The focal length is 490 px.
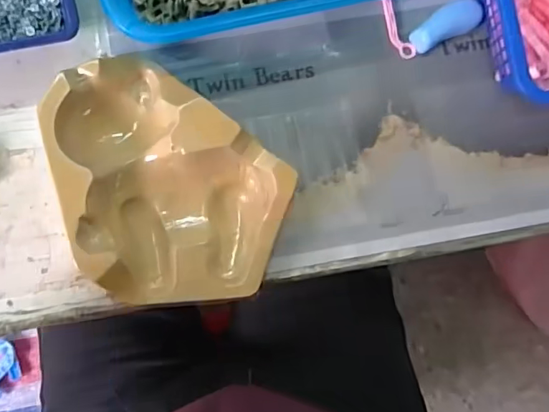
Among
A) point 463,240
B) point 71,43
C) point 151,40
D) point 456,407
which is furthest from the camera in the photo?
point 456,407

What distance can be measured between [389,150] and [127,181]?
0.212 meters

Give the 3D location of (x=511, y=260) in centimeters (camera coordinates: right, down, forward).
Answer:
(53.4, 11.7, 126.5)

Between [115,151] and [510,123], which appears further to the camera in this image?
[510,123]

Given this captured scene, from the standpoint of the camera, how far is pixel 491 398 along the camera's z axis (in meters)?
1.193

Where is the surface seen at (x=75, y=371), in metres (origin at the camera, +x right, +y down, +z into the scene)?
(-0.192, 0.159, 0.462)

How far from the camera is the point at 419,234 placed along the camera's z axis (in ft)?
1.366

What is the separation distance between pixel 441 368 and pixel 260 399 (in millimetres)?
845

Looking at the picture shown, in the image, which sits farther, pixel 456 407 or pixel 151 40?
pixel 456 407

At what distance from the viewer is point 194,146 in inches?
13.09

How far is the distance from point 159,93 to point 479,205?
269mm

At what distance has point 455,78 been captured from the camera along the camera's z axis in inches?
17.02

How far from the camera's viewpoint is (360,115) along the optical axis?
1.339ft

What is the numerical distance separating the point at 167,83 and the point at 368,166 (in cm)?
17.5

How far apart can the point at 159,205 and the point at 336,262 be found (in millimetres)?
146

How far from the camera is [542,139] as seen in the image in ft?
1.448

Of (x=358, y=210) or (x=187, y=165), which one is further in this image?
(x=358, y=210)

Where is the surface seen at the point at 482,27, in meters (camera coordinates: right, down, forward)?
(0.173, -0.153, 0.438)

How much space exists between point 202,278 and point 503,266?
3.590 feet

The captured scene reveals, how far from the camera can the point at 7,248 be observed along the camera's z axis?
13.78 inches

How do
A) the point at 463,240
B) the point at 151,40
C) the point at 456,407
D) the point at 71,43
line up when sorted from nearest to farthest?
the point at 151,40 < the point at 71,43 < the point at 463,240 < the point at 456,407

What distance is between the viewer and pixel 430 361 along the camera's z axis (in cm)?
115.8

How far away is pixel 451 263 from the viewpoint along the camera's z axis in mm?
1164
